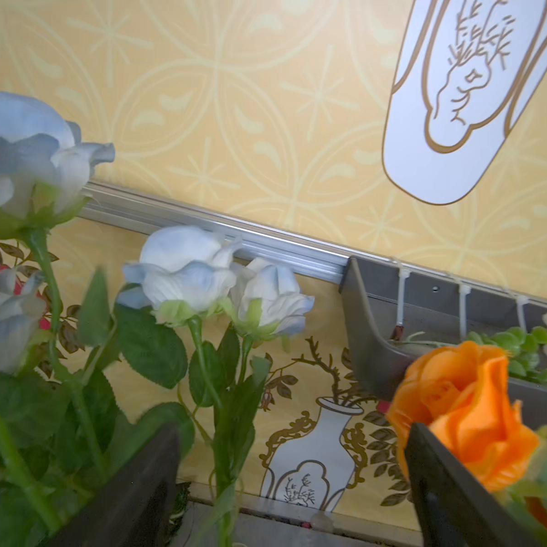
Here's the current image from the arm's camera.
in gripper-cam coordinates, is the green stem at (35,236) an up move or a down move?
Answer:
up
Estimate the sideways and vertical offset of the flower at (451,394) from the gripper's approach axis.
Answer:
right by 7.9 centimetres; down by 3.0 centimetres
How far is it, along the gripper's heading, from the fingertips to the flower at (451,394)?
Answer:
4.3 centimetres
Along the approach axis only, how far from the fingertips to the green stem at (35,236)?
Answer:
6.9 centimetres
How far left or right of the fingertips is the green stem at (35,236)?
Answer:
left by 11.7 centimetres
